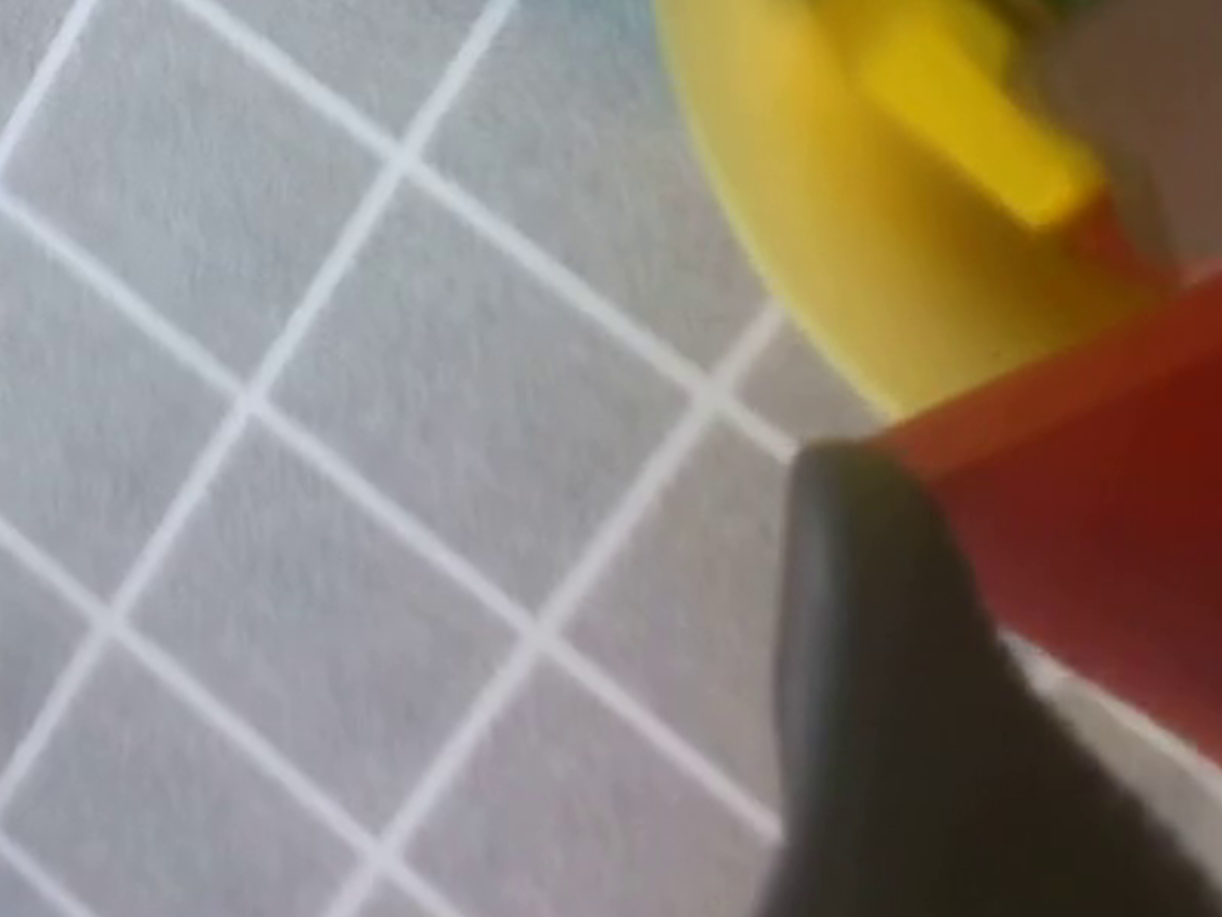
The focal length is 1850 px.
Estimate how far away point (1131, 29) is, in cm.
16.4
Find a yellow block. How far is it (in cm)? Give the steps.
Position in the image: (928, 47)
Endpoints: (908, 136), (1013, 31)
Span in the image = √((1013 − 908)² + (136 − 31)²) = 148 px
Real span ≈ 1.3 cm
Depth = focal length × real span / span in the image = 1850 × 1.3 / 148 = 16.2 cm
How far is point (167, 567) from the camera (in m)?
0.252
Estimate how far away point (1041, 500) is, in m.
0.122
